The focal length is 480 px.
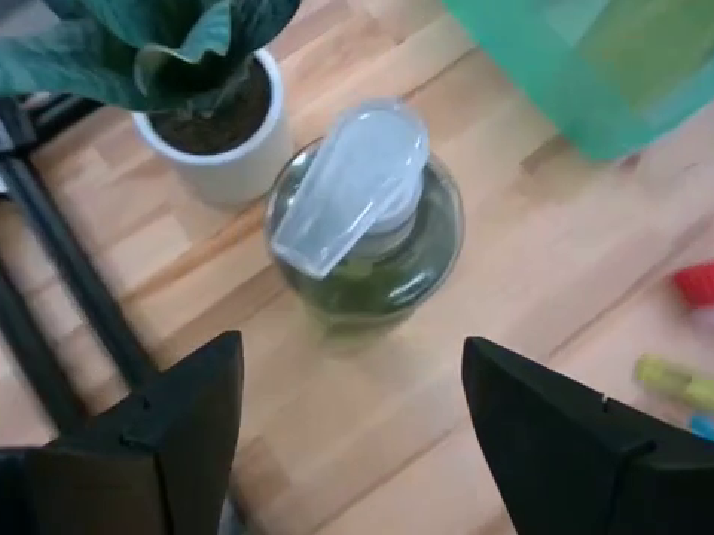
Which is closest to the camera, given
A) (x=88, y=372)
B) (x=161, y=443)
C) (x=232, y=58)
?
(x=161, y=443)

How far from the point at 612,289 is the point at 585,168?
88 mm

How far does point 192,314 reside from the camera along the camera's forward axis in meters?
0.33

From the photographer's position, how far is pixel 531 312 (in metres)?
0.34

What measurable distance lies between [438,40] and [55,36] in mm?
276

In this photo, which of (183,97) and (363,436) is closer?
(183,97)

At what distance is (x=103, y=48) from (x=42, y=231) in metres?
0.18

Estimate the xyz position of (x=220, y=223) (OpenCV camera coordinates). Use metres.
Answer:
(-0.098, -0.031, 0.339)

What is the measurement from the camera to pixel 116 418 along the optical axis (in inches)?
2.51

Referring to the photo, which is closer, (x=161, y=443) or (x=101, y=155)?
(x=161, y=443)

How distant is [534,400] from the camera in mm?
79

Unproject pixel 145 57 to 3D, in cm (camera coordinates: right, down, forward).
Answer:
(-8.9, -8.8, 19.4)

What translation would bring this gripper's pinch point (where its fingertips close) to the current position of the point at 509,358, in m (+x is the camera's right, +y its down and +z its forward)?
(0.028, -0.003, -0.016)

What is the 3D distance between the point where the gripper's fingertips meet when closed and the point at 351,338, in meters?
0.22

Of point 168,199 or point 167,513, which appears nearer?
point 167,513

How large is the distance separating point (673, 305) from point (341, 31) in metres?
0.31

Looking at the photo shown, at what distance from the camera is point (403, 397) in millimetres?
323

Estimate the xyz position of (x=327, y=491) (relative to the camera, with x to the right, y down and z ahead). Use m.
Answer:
(-0.019, 0.145, 0.308)

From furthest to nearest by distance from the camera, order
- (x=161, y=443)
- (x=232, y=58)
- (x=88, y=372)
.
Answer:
(x=88, y=372) → (x=232, y=58) → (x=161, y=443)

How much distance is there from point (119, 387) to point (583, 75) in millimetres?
360

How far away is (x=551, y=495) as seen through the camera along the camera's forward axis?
0.08m

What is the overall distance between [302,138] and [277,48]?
0.08m

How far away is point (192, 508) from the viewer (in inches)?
2.85

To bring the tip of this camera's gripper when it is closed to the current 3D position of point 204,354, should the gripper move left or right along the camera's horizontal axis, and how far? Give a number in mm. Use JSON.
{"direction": "left", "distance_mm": 29}

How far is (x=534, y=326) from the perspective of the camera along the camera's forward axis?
0.34 meters

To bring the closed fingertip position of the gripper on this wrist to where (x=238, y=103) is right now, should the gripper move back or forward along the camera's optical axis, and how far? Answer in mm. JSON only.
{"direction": "forward", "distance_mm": 168}

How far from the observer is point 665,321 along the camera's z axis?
341 millimetres
